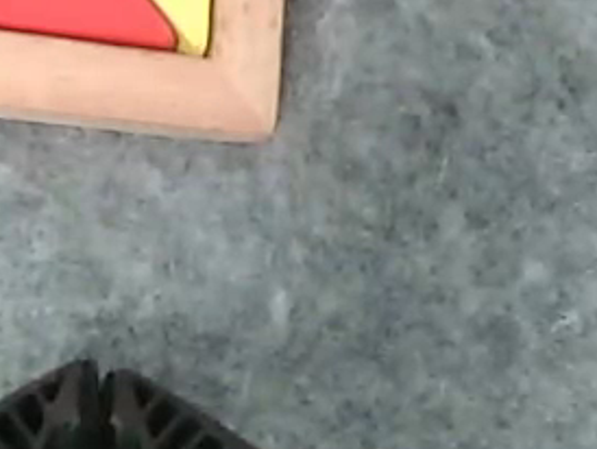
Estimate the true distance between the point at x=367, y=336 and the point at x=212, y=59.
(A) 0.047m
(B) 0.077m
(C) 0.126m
(A)
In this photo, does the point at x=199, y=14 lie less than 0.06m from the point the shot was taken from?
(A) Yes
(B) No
(B)
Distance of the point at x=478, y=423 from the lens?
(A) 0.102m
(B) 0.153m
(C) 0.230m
(B)
